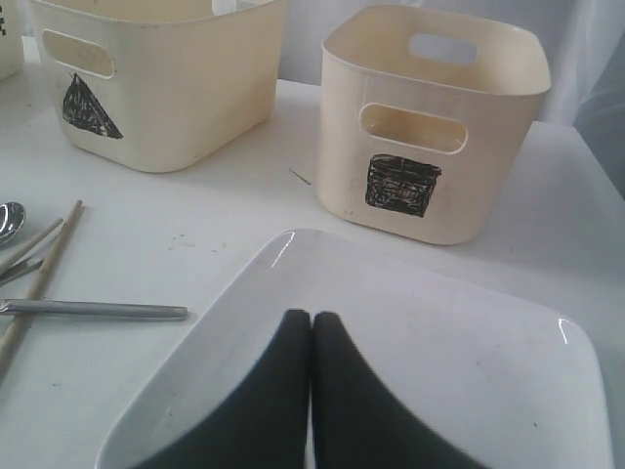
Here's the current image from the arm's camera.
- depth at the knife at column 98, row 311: 323 mm.
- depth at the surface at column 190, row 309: 338 mm.
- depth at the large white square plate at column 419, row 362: 317 mm.
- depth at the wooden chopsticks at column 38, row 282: 342 mm.
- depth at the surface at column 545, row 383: 314 mm.
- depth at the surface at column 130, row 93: 419 mm.
